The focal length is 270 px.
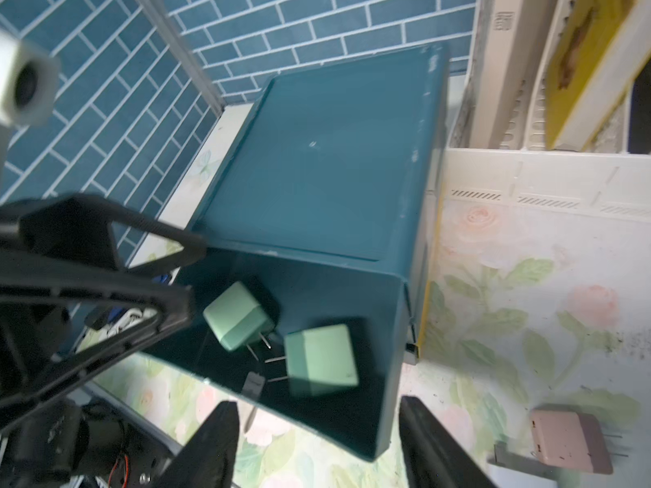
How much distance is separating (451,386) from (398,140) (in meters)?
0.259

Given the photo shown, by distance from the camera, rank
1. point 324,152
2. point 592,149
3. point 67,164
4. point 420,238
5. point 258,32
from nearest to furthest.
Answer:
point 420,238, point 324,152, point 592,149, point 67,164, point 258,32

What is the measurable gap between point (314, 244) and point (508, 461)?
0.281 metres

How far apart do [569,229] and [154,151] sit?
2.696 feet

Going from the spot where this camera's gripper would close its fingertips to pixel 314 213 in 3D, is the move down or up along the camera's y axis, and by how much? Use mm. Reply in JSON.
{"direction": "up", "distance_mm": 72}

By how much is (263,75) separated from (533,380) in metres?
0.825

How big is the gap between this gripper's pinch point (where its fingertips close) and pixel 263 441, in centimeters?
31.2

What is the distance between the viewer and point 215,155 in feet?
2.277

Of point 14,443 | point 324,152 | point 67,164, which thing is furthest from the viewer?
point 67,164

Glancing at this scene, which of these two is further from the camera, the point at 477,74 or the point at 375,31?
the point at 375,31

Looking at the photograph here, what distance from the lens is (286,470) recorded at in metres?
0.315

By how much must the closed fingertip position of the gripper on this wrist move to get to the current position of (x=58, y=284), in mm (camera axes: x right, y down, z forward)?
(-96, -39, 3)

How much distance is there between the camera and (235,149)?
25.4 centimetres

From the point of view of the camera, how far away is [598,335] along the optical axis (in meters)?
0.298

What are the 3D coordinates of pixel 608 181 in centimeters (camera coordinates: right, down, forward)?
(29.9, -6.1, 31.1)

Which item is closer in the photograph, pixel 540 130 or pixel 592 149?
pixel 592 149

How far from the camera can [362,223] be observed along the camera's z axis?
17.6 centimetres

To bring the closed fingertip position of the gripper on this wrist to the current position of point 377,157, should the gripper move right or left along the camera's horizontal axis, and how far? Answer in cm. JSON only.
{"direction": "right", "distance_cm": 4.2}

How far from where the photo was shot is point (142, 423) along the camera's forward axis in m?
0.397

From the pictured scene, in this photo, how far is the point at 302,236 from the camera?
0.186 meters

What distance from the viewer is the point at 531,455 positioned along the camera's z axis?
10.54 inches

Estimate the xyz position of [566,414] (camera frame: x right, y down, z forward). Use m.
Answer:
(0.216, 0.143, 0.256)

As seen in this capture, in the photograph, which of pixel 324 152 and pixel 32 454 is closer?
pixel 324 152

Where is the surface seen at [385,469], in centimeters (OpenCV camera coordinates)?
(6.3, 22.4, 29.0)

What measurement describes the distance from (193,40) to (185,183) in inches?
14.48

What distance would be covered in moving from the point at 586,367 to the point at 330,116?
0.341m

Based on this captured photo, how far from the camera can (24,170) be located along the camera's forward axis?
47.2 centimetres
